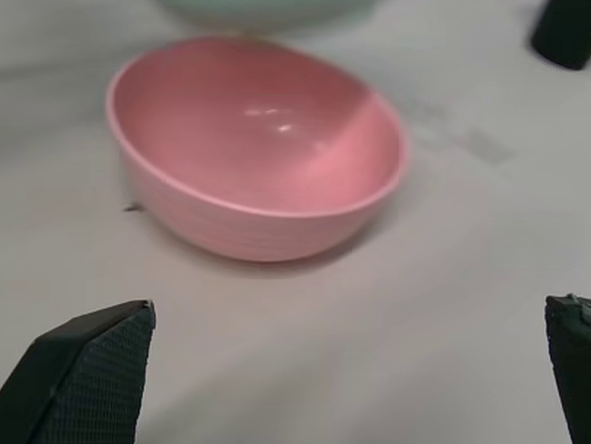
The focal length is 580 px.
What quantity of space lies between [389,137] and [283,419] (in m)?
0.155

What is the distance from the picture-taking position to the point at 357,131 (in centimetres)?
31.6

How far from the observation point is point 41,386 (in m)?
0.066

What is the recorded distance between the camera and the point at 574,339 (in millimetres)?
88

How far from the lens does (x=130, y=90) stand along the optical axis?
0.895 feet

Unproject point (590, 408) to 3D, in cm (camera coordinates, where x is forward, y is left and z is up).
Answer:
(8.2, -4.3, -2.7)

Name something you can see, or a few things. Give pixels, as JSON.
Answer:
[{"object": "pink bowl", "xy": [255, 144]}]

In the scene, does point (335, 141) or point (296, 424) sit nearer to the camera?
point (296, 424)

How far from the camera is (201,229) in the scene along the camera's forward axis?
0.788 feet

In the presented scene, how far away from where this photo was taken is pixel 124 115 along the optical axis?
267mm

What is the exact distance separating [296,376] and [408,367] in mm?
51

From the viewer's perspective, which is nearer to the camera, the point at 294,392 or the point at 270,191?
the point at 294,392

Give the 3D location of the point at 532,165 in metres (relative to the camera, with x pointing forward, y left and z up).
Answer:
(0.412, -0.169, 0.041)

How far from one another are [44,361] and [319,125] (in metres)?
0.268

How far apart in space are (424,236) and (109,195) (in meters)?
0.168

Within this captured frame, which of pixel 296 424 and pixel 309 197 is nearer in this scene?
pixel 296 424

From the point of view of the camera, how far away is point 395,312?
27.2cm

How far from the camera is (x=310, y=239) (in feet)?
0.816
